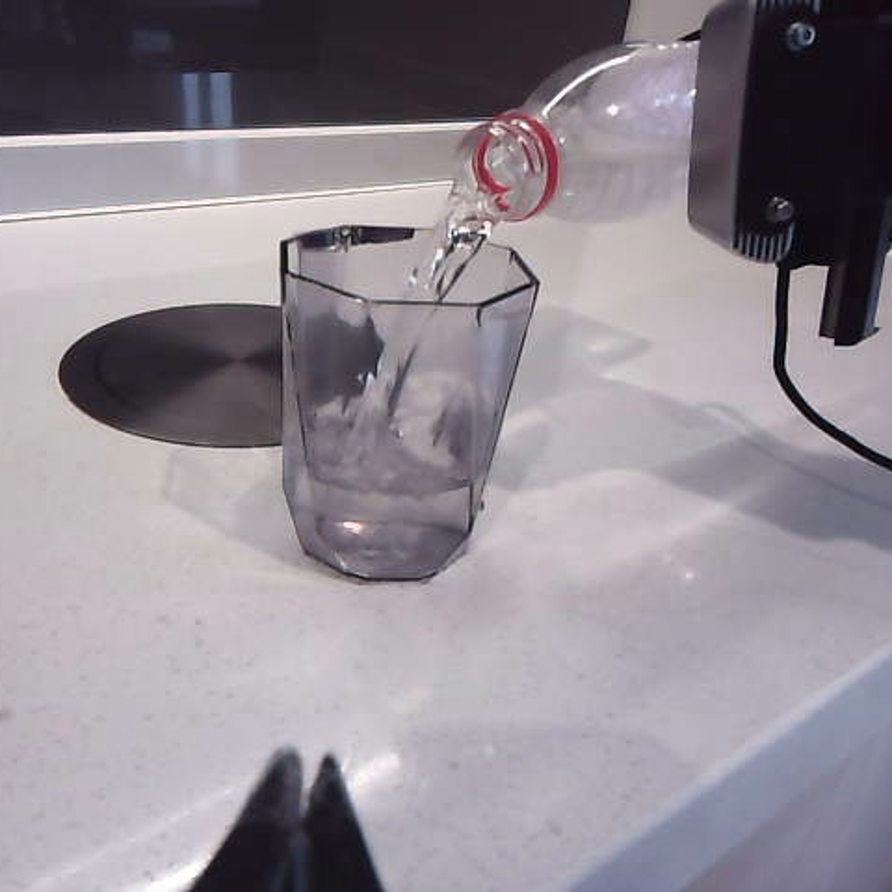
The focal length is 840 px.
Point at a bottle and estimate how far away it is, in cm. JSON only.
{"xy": [599, 144], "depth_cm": 26.6}
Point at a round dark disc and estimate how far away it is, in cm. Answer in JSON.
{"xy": [190, 376], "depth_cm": 41.1}
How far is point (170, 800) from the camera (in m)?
0.207
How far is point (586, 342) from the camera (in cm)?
49.4
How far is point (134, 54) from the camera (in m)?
0.650
